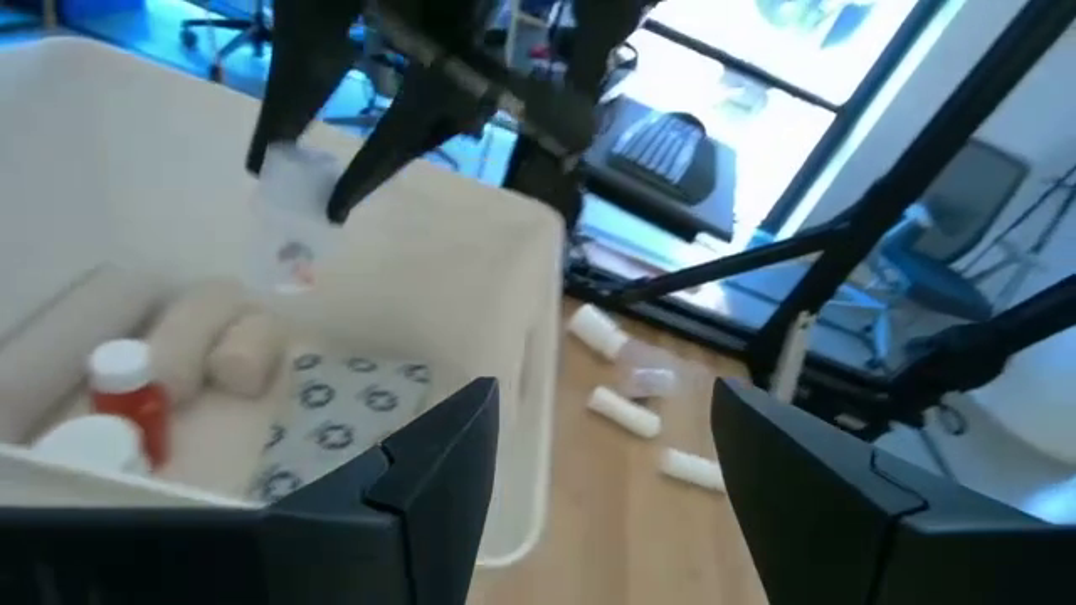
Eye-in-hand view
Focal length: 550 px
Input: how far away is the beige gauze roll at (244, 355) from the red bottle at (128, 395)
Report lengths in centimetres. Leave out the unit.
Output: 10.0
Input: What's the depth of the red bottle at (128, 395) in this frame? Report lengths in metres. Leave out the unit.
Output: 0.333
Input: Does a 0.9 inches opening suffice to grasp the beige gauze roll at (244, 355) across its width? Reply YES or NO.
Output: NO
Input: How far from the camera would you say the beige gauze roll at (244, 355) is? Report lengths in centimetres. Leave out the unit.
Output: 42.9
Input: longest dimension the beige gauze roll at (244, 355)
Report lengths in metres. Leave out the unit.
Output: 0.074
